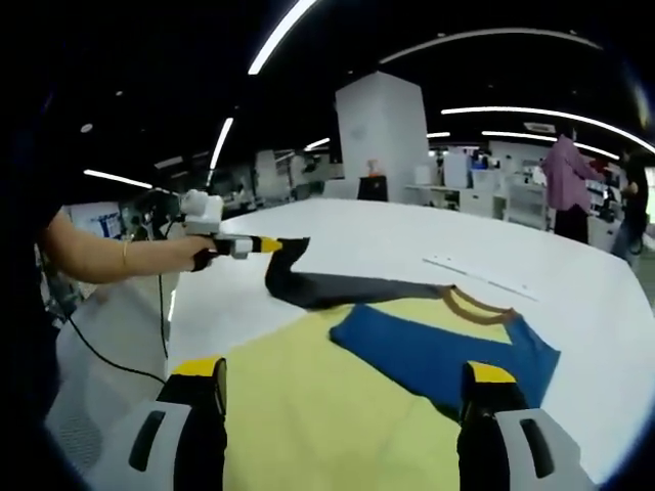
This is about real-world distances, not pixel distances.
**Question:** Please give distance of the spot at (183, 302) from the spot at (469, 330). Roughly is fine.
**Answer:** About 58 cm, straight-line.

**Question:** How much distance separates the camera from the spot at (404, 191)? Roughly is fine.
**Answer:** Depth: 284 cm.

**Question:** How far away from the viewer does the spot at (206, 213) sit? Roughly is fine.
**Answer:** Looks like 29 cm.

